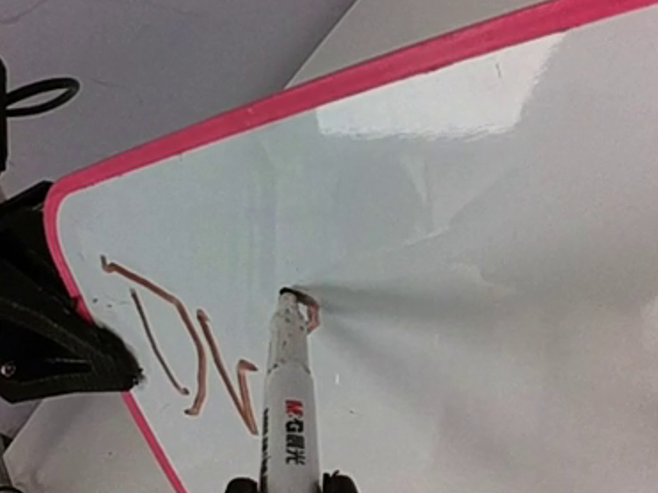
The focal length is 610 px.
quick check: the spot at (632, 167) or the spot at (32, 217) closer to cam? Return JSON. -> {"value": "spot at (632, 167)"}
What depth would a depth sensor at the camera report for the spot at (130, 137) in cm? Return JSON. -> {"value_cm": 61.8}
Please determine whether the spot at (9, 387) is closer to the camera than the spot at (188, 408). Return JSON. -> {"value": false}
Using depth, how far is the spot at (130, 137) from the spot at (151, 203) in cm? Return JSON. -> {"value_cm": 50.0}
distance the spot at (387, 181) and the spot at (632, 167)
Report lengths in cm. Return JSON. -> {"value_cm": 4.8}
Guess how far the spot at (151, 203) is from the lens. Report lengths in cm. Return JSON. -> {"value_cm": 15.8}
